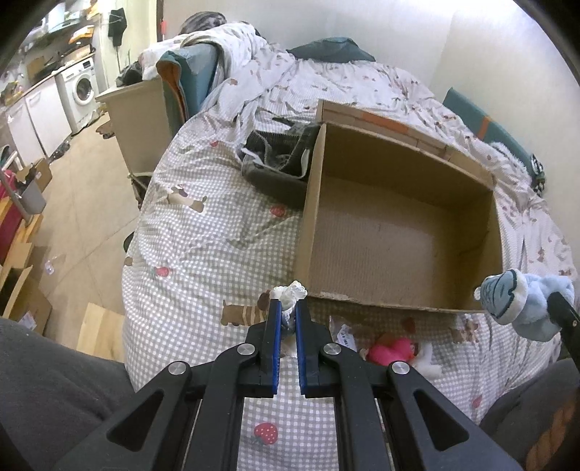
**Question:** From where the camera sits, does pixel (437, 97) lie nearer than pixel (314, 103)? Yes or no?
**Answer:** no

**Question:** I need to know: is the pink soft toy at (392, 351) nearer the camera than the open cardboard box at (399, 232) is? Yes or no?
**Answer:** yes

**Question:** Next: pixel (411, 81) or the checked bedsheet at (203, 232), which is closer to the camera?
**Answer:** the checked bedsheet at (203, 232)

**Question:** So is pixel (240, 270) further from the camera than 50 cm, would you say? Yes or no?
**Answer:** no

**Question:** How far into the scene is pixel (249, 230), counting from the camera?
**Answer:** 30.9 cm

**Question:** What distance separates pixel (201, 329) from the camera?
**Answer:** 22.0 cm

